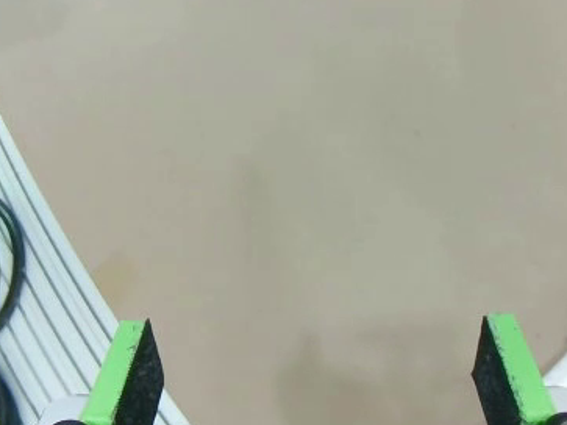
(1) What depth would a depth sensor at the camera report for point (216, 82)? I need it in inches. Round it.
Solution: 21 inches.
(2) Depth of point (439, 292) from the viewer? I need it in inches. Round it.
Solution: 18 inches.
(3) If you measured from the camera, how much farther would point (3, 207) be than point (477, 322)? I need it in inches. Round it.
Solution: 11 inches.
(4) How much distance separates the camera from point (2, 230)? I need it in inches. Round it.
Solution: 28 inches.
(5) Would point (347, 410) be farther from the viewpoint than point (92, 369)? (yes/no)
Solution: No.
